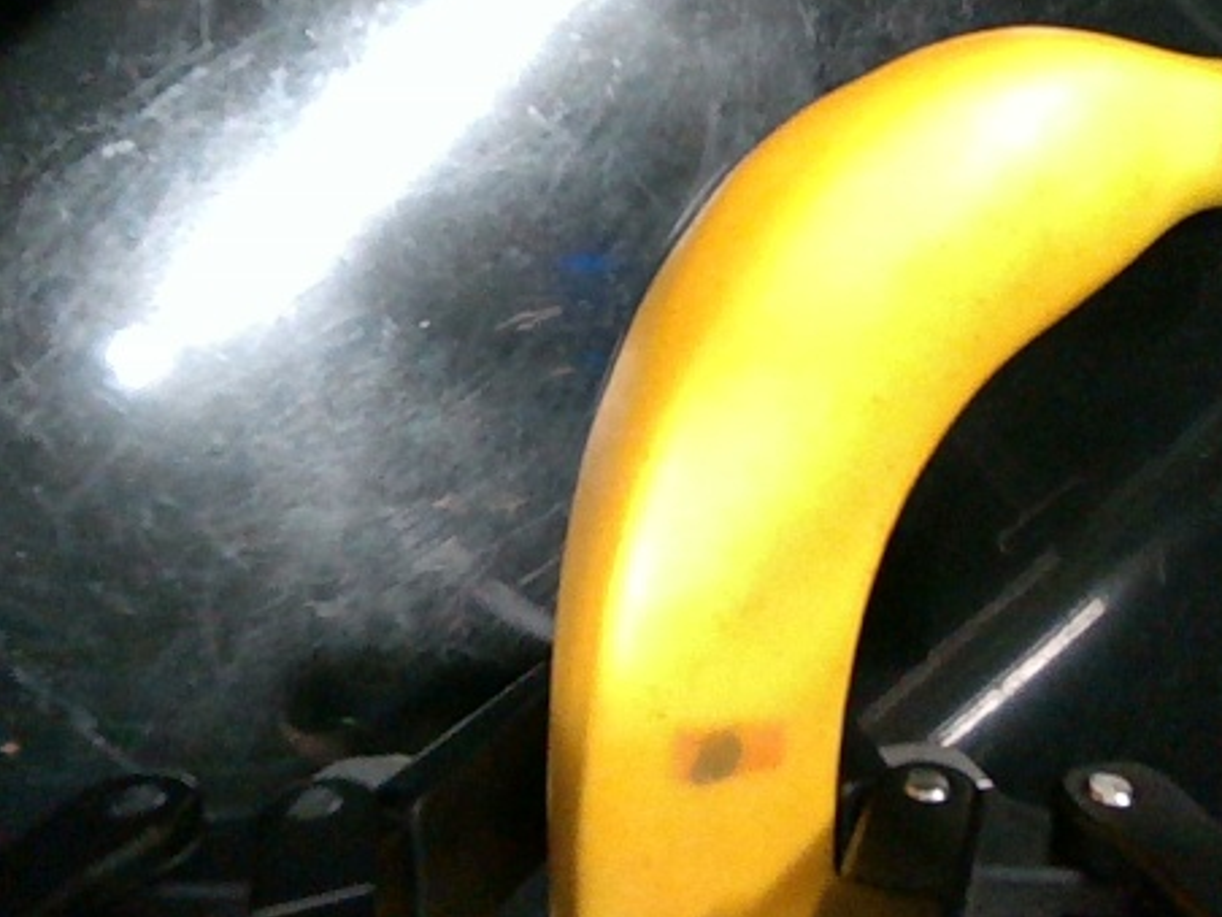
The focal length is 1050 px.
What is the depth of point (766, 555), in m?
0.103
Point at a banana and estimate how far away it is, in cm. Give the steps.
Position in the image: (939, 209)
Edge pixels: (552, 855), (1152, 50)
Apparent size = √((1152 - 552)² + (855 - 50)²) = 1004 px
True size ≈ 10.7 cm
Depth = focal length · true size / apparent size = 1050 · 10.7 / 1004 = 11.2 cm
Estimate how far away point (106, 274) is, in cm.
13.8
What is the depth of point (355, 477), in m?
0.145
